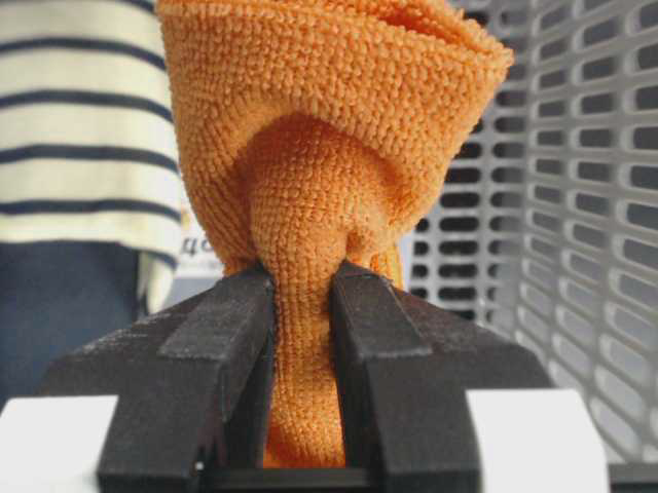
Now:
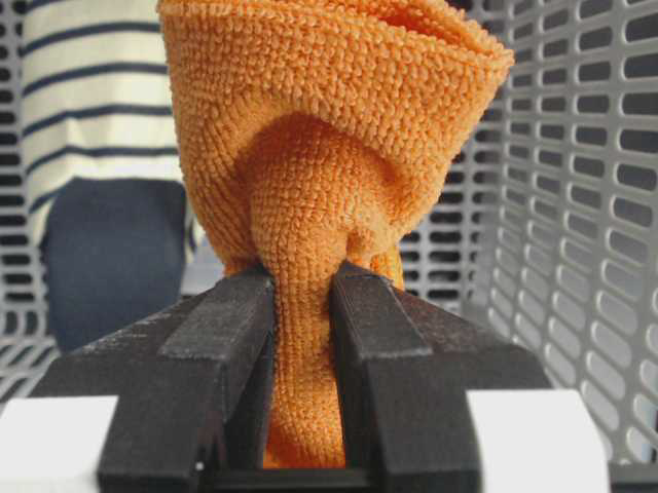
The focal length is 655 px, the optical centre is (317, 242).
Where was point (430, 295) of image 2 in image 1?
hidden
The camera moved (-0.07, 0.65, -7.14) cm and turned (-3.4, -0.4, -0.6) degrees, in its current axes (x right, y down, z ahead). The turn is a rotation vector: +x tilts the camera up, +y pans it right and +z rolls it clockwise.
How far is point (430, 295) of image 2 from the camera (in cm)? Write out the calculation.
In image 1: hidden, so can't triangulate
Estimated depth: about 49.9 cm
